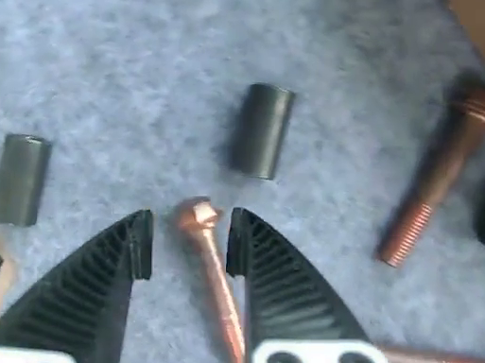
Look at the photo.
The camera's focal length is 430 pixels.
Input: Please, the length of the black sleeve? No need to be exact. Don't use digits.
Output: Four centimetres.
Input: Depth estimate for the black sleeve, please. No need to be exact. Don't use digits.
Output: Seventeen centimetres.
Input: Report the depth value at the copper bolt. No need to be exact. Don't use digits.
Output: Seventeen centimetres.
